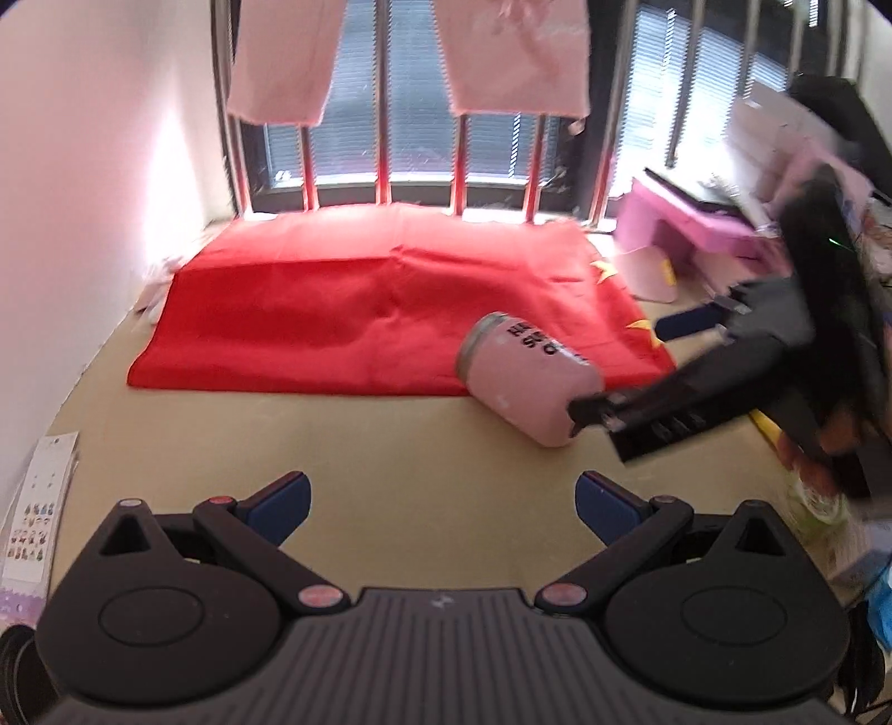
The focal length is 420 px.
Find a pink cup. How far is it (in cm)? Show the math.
Pixel: (522, 373)
Opposite edges: (501, 416), (550, 338)
Size in pixels = √((550 − 501)² + (416 − 338)²) = 92 px
Real size ≈ 7.9 cm
Distance from the camera = focal length × real size / size in pixels = 420 × 7.9 / 92 = 36.1 cm
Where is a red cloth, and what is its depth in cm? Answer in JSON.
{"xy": [351, 300], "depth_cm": 48.1}
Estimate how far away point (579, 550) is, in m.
0.290
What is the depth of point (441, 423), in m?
0.384
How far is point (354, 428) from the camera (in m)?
0.375
